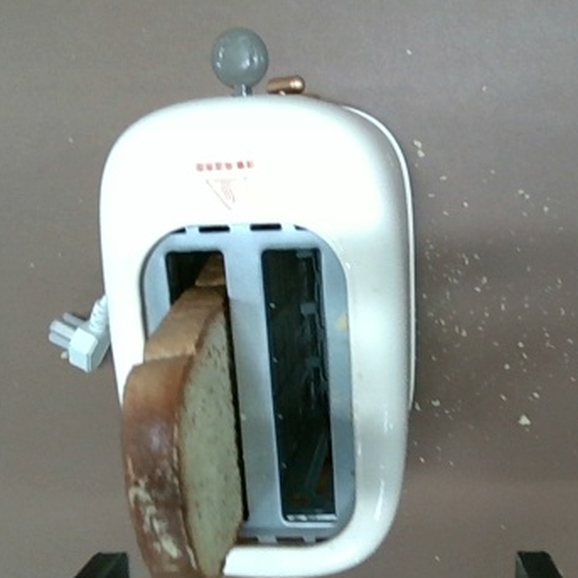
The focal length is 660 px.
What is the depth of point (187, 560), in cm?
22.9
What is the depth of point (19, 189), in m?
0.43
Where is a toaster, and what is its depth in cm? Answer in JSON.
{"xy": [283, 184], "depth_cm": 26.0}
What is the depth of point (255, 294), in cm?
27.8
